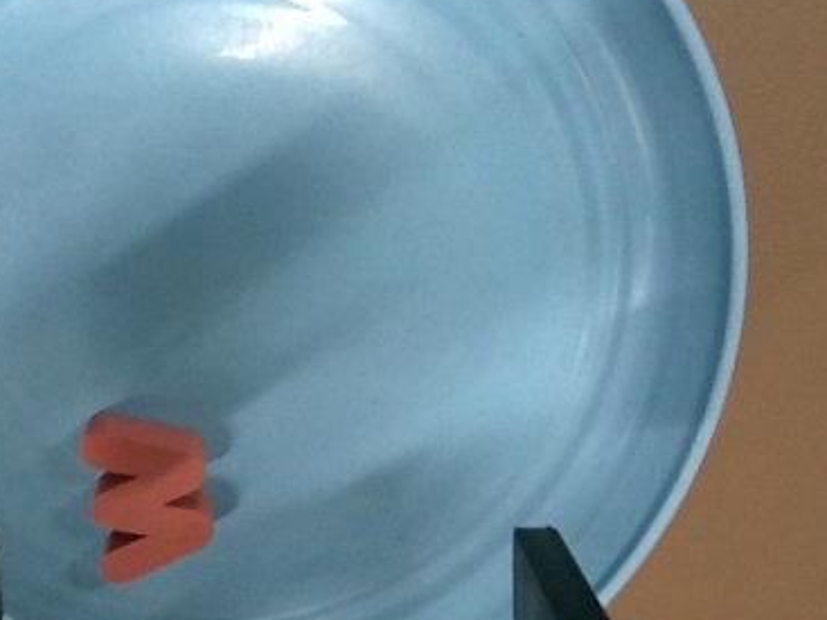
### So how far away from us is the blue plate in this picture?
Approximately 6.6 inches.

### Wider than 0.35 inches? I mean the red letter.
yes

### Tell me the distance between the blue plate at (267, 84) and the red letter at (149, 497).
approx 3.4 inches

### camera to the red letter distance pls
That's 7.0 inches.

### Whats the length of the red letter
Somewhere around 1.2 inches.

